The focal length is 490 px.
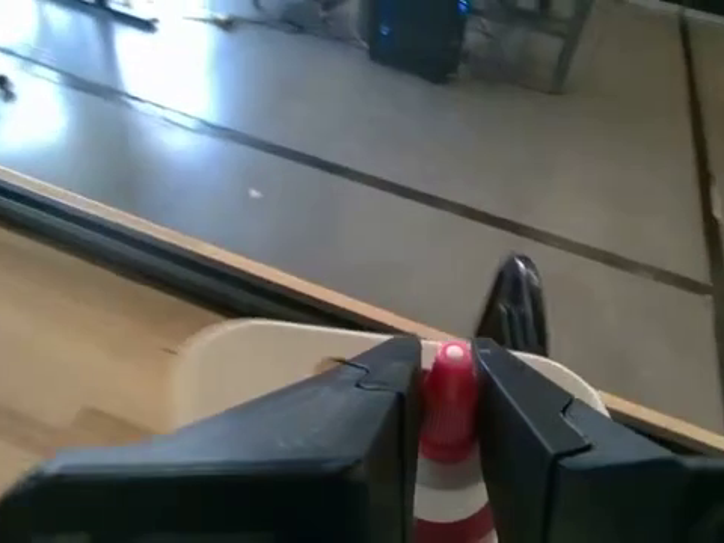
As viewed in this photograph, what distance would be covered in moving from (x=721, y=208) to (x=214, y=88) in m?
2.24

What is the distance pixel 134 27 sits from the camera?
8.793 ft

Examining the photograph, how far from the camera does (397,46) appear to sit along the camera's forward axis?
250.0 centimetres

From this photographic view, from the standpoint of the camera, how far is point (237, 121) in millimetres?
2077

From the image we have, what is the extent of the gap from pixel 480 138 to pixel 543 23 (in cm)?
91.7

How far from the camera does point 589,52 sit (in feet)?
9.69

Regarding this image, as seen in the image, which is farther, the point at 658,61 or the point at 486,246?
the point at 658,61

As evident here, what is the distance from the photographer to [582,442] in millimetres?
59

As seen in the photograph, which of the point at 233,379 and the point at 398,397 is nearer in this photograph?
the point at 398,397

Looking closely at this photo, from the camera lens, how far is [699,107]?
254.2 centimetres

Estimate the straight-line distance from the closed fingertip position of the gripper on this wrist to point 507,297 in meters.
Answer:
0.15

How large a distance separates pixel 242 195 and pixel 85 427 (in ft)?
5.11

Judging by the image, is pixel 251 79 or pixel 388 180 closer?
pixel 388 180

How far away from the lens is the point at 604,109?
2.43 metres

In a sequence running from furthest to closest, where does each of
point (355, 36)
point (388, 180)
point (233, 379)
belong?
point (355, 36) → point (388, 180) → point (233, 379)

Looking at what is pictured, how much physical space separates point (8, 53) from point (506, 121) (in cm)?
230.0

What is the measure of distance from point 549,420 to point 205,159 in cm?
194.5

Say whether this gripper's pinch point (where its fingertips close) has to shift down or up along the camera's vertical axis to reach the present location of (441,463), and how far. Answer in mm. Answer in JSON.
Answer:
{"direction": "down", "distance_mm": 19}

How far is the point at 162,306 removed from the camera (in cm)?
27.6

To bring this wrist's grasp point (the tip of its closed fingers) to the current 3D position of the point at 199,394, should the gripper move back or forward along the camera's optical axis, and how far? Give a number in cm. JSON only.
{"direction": "forward", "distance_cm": 5.0}

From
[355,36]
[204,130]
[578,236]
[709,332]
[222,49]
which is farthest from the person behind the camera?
[355,36]

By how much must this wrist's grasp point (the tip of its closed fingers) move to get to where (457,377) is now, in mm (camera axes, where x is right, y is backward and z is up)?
(-1, 14, -2)

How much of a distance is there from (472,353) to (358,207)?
5.385ft

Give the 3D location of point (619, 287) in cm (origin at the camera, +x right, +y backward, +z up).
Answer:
(82.4, -149.8, -5.1)

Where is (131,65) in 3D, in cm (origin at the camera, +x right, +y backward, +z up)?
(-106.7, -236.8, 96.1)

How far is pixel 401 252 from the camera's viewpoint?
156.2 centimetres

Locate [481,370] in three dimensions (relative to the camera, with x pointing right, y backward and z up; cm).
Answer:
(2.2, -8.7, -1.8)
